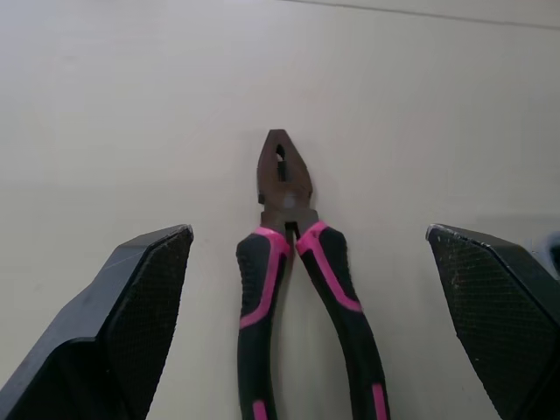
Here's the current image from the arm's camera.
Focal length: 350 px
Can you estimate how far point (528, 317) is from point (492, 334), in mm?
12 millimeters
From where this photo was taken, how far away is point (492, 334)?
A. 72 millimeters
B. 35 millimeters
A. 72 millimeters
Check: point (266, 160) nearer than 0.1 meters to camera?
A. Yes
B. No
B. No
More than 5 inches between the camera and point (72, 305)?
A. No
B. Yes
A. No
